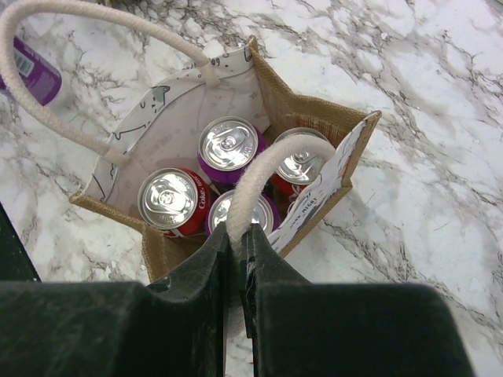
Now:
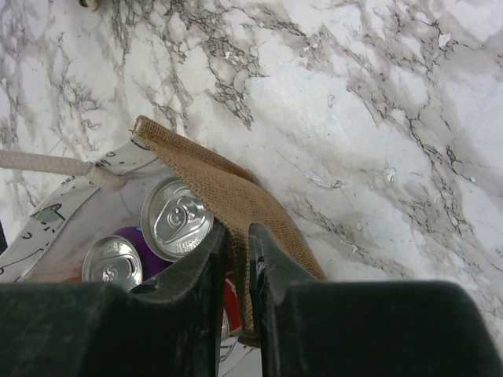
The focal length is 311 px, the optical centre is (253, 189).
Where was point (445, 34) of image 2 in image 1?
[384, 33]
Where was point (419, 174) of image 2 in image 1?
[387, 108]
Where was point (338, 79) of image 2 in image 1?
[325, 58]
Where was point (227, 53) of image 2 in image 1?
[239, 43]
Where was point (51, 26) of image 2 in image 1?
[58, 25]
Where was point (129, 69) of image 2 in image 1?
[150, 56]
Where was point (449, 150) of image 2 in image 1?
[401, 93]
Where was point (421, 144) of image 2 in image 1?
[384, 91]
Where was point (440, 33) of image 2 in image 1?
[381, 32]
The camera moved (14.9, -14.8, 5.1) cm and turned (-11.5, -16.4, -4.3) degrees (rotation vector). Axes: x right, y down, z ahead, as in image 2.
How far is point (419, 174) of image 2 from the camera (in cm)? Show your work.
Same point in image 1: (387, 108)
Lens distortion: small
With the camera's turn undone = (387, 108) rotated by (11.5, 16.4, 4.3) degrees = (541, 28)
Shift in y = 28 - 174 = -146 px
Pixels from centre = 28 - 189 = -161 px
Depth = (focal length * move down - pixels from centre * move ahead) / shift = (311 * (-14.8) - (-161) * 5.1) / (-146) = (-4602.8 - (-821.1)) / (-146) = -3781.7 / (-146) = 25.9 cm
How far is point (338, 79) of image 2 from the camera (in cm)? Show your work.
Same point in image 1: (325, 58)
Lens distortion: small
With the camera's turn undone = (325, 58) rotated by (11.5, 16.4, 4.3) degrees = (461, -37)
Shift in x = 461 - 338 = 123 px
Pixels from centre = 461 - 253 = 208 px
Depth = (focal length * move right - pixels from centre * move ahead) / shift = (311 * 14.9 - 208 * 5.1) / 123 = (4633.9 - 1060.8) / 123 = 3573.1 / 123 = 29.0 cm
